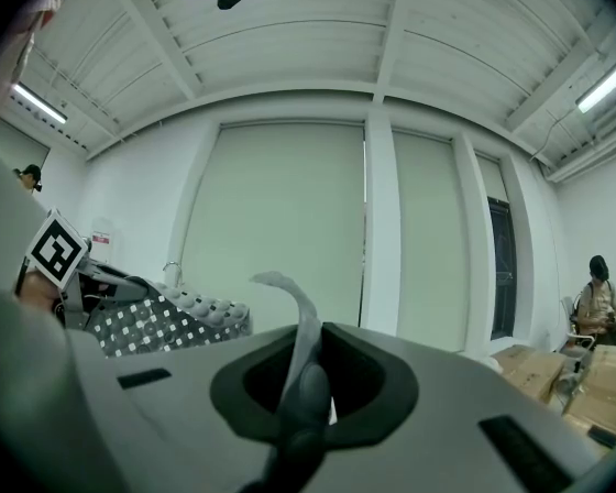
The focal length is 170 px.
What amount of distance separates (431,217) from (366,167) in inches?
27.45

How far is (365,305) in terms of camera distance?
1.075 meters

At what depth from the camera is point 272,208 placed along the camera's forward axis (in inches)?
51.68

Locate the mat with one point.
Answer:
[156, 325]

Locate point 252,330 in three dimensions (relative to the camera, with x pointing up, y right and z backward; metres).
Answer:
(-0.646, -0.431, -1.184)

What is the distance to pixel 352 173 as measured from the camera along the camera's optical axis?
131.2 cm

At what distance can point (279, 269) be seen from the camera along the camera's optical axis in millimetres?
1240

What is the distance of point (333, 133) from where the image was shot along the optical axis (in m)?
1.385

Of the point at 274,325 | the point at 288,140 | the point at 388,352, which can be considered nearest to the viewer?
the point at 388,352

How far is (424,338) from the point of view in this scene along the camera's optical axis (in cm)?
104.8

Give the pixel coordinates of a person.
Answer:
[601,308]

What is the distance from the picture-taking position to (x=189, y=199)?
4.420 feet

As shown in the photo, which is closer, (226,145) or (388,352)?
(388,352)

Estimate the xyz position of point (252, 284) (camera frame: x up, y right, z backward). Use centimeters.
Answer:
(-29.1, -42.6, -123.6)

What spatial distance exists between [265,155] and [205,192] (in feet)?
2.170

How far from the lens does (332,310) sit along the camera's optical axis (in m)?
1.175

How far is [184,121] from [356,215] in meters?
2.195

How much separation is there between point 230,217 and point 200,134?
3.223 feet
